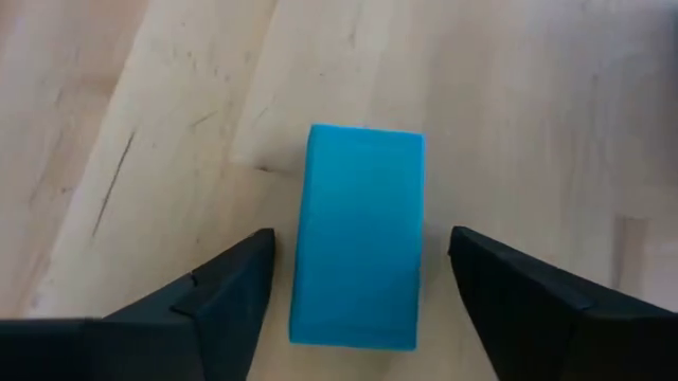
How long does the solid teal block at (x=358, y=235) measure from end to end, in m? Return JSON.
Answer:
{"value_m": 0.059}
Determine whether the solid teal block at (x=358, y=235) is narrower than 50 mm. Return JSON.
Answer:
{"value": true}
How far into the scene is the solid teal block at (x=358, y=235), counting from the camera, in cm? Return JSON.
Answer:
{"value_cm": 9.6}
